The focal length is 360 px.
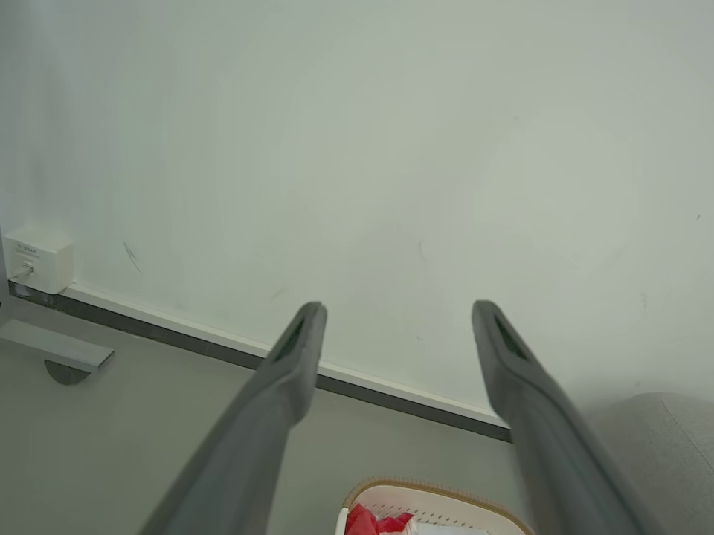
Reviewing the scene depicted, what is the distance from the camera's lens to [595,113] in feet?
1.616

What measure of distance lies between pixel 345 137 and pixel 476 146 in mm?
194

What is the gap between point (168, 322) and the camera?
70.8cm

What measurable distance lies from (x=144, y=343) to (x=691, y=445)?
3.091 ft

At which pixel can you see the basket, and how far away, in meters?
(433, 498), 0.482 meters

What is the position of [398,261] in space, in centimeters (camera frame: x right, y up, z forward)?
(7.2, 1.1, 62.3)

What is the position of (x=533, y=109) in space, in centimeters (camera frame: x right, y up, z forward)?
(25.2, 22.6, 50.0)

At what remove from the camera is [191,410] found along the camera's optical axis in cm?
63.4

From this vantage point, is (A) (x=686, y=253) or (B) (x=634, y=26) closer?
(B) (x=634, y=26)

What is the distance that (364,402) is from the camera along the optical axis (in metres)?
0.768

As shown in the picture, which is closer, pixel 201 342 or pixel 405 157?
pixel 405 157

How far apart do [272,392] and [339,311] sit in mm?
606

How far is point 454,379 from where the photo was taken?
0.729 metres

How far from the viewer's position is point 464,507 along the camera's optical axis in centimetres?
48.6

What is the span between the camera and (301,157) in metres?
0.563

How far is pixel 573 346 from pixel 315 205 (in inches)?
21.98

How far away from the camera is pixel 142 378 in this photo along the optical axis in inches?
25.81

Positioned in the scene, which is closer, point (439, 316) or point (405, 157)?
point (405, 157)
